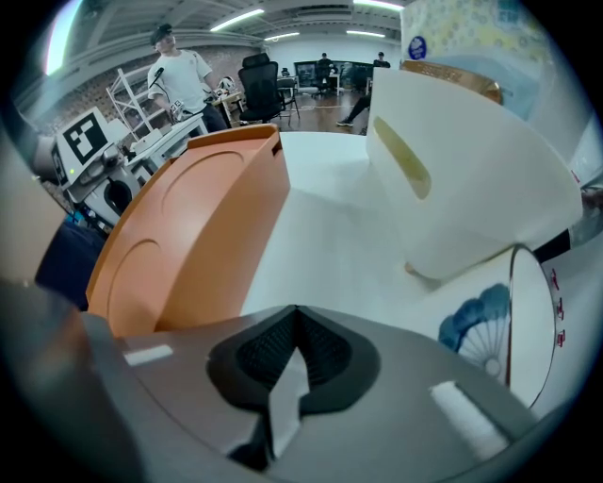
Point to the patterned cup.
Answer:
(528, 325)

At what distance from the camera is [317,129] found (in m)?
1.926

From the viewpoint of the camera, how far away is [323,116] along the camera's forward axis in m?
2.236

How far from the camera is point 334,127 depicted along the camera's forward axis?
6.308 feet

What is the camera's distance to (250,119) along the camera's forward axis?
1.345 meters
